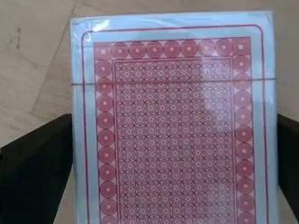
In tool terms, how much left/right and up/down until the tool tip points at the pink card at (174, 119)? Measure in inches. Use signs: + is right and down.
[0.0, -0.4]
